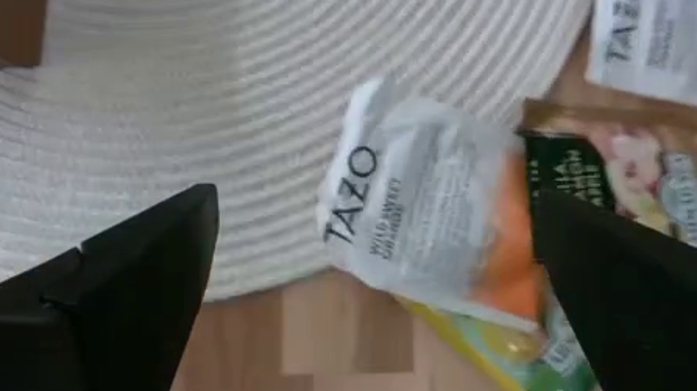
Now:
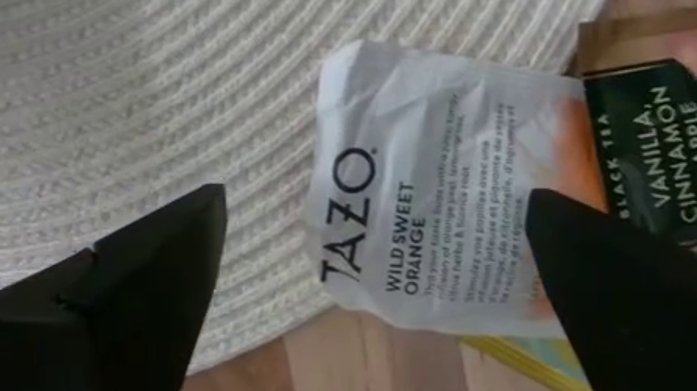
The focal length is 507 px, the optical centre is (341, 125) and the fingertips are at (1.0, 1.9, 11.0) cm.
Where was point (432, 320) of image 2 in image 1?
[398, 282]
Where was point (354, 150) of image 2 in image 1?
[365, 148]
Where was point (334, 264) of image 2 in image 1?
[335, 227]
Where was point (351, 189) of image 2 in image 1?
[359, 174]
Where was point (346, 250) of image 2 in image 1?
[347, 216]
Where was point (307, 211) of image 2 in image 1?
[324, 187]
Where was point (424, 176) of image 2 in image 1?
[409, 177]
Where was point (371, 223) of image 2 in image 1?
[367, 201]
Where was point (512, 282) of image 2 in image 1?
[457, 263]
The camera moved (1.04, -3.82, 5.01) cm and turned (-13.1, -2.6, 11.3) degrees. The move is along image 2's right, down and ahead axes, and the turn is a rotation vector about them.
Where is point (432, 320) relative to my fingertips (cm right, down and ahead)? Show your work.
Match in image 1: (398, 282)
Lens distortion: small
Without the rotation = (398, 282) rotated by (13.1, 2.6, -11.3) degrees = (436, 147)
Parallax in y = 147 - 320 = -173 px
Pixels from centre = 147 - 125 = 22 px
Depth = (focal length * move down - pixels from centre * move ahead) / parallax = (507 * (-3.82) - 22 * 5.01) / (-173) = (-1936.74 - 110.22) / (-173) = -2046.96 / (-173) = 11.8 cm
Right of the camera = (x - centre x) * depth / focal length = (432 - 341) * 11.8 / 507 = 2.1 cm
Down from the camera = (y - centre y) * depth / focal length = (320 - 125) * 11.8 / 507 = 4.5 cm
Offset = (right, down, depth) - fingertips = (2.1, 4.5, 11.8) - (1.0, 1.9, 11.0) = (1.1, 2.6, 0.8) cm
Would the fingertips close on that exact spot? no
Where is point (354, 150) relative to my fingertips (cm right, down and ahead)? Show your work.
Match in image 1: (365, 148)
Lens distortion: small
Without the rotation = (365, 148) rotated by (13.1, 2.6, -11.3) degrees = (381, 24)
Parallax in y = 24 - 150 = -126 px
Pixels from centre = 24 - 125 = -101 px
Depth = (focal length * move down - pixels from centre * move ahead) / parallax = (507 * (-3.82) - (-101) * 5.01) / (-126) = (-1936.74 - (-506.01)) / (-126) = -1430.73 / (-126) = 11.4 cm
Right of the camera = (x - centre x) * depth / focal length = (354 - 341) * 11.4 / 507 = 0.3 cm
Down from the camera = (y - centre y) * depth / focal length = (150 - 125) * 11.4 / 507 = 0.6 cm
Offset = (right, down, depth) - fingertips = (0.3, 0.6, 11.4) - (1.0, 1.9, 11.0) = (-0.7, -1.3, 0.4) cm
Would the fingertips close on that exact spot? maybe
